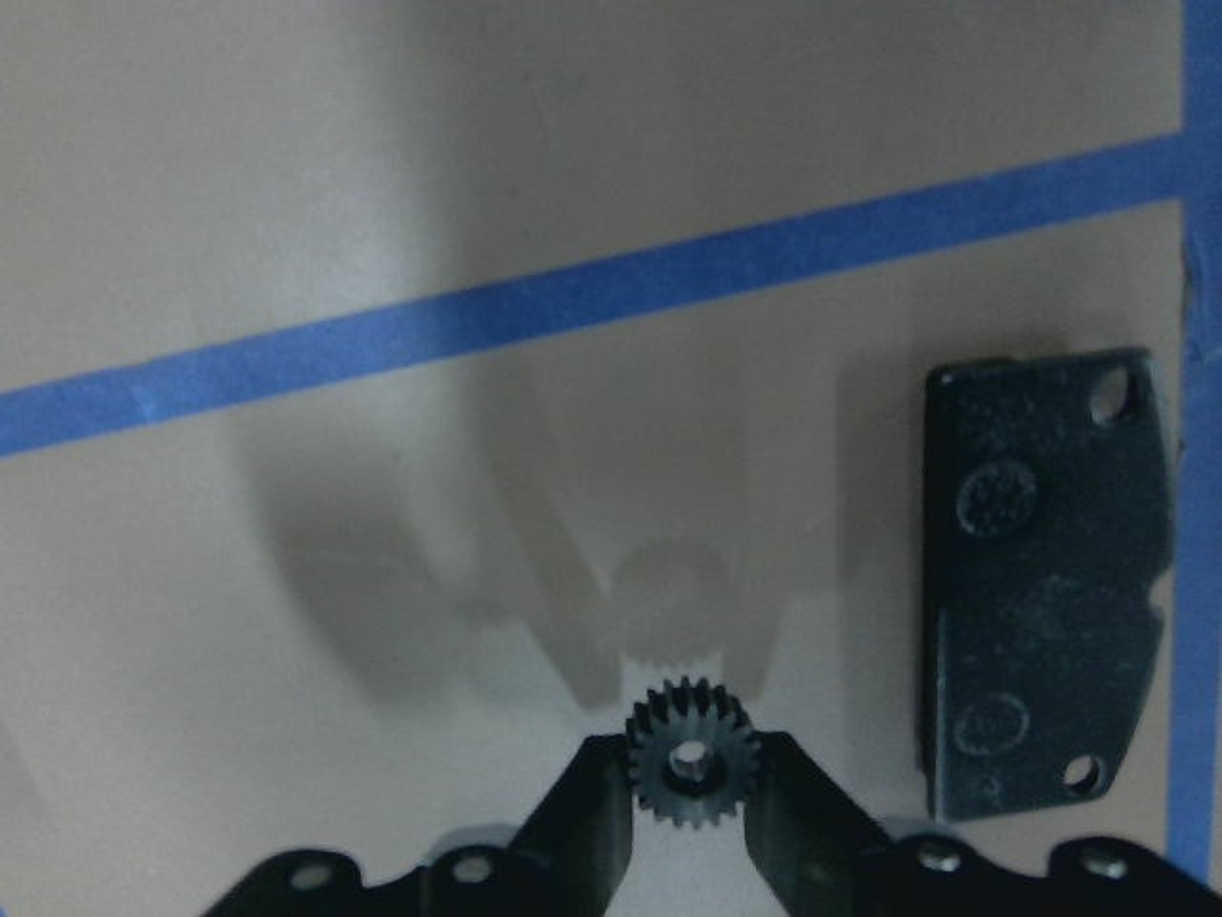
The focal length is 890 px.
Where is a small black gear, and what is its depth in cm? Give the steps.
Location: (669, 772)
Endpoints: (687, 678), (700, 823)
Span in the image = √((700 - 687)² + (823 - 678)²) = 146 px
Physical span ≈ 2.5 cm
Depth = focal length × physical span / span in the image = 890 × 2.5 / 146 = 15.2 cm
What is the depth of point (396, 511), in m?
0.15
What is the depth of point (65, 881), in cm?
17.1
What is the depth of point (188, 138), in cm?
12.7
